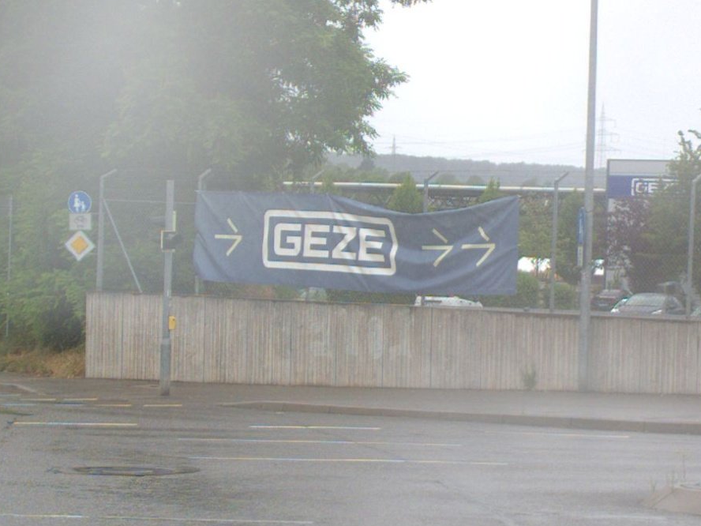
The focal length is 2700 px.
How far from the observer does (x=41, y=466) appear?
2400cm

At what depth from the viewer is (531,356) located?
133 ft

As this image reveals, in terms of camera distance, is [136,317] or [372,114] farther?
[372,114]

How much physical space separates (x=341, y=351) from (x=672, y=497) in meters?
23.3

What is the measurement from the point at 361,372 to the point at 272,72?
8.97 metres

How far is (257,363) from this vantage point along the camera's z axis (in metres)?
44.6

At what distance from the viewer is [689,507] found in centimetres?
1967

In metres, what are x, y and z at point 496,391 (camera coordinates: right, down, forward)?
(2.18, 1.89, 40.26)

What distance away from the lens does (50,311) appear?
5561 cm

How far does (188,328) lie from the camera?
4137 centimetres

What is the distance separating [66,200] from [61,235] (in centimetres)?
222

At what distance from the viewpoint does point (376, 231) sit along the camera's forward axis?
4300 cm

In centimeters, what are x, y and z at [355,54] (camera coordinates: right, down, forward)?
(10, -394, 5164)

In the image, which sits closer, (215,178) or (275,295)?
(275,295)

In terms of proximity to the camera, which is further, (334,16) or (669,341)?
(334,16)

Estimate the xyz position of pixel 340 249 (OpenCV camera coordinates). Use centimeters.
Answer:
(-16, -22, 4350)

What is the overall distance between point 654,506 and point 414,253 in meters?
22.4

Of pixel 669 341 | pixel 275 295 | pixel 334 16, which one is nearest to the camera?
pixel 669 341

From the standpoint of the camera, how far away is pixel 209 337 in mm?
45357

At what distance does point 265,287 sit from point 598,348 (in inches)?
431

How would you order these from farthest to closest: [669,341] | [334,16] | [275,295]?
1. [334,16]
2. [275,295]
3. [669,341]

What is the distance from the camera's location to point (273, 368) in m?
44.4

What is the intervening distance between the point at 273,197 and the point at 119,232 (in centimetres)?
415
